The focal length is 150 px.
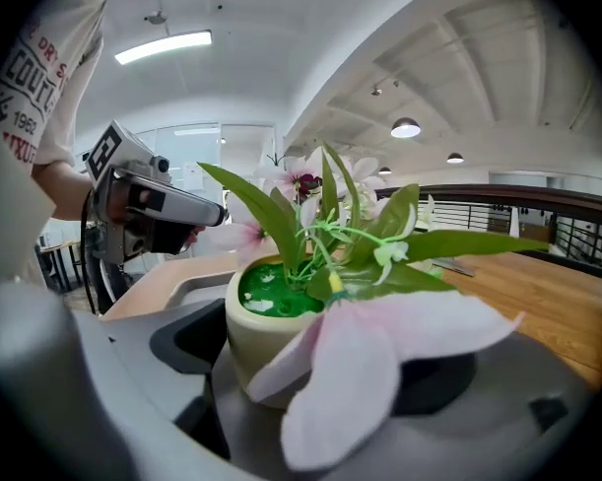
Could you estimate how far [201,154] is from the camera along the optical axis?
2010 mm

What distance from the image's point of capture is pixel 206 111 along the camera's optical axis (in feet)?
5.89

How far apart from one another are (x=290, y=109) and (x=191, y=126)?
175.0 cm

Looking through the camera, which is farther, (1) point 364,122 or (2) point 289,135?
(1) point 364,122

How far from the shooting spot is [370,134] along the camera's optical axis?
180.13 inches

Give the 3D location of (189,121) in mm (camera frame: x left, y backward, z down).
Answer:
(1908, -1744, -2003)

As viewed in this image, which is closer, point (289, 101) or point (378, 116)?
point (289, 101)

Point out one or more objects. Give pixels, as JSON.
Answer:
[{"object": "cream pot", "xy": [266, 324]}]

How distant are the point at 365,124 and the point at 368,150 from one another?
6.438 feet

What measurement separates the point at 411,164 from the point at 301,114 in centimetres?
626.6

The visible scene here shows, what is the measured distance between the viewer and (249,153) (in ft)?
8.01

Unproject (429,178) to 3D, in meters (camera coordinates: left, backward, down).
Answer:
(-5.330, -4.755, -2.505)

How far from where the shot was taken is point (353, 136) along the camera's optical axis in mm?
4843

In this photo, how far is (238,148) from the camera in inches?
92.43

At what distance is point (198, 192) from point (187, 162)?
22.69 inches

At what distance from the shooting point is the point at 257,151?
2481 millimetres

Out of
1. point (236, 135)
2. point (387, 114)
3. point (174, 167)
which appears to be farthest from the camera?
point (387, 114)

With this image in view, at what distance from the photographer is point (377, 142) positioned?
5097 mm
